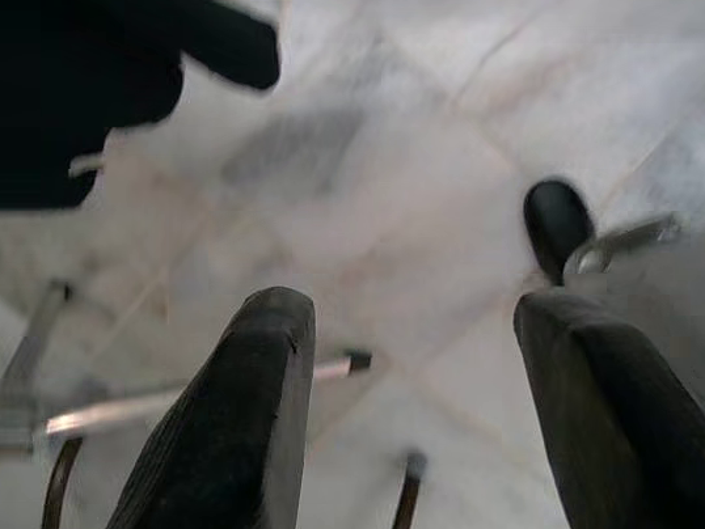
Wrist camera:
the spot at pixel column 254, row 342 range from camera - 2.8 in
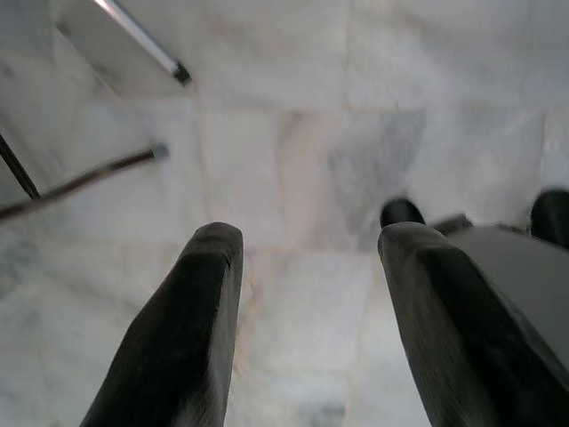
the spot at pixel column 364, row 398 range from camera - 26.1 in
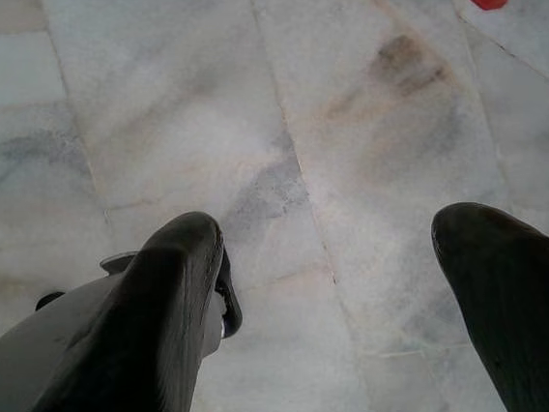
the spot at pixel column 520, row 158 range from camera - 25.6 in
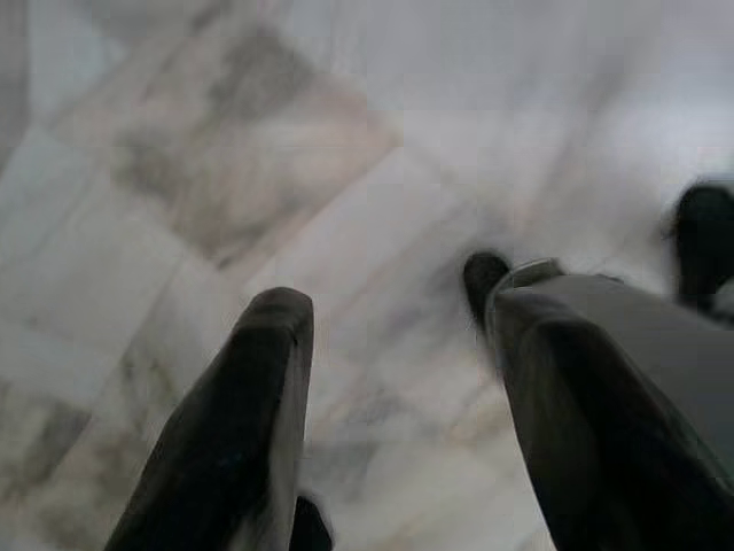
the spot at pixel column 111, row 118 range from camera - 25.3 in
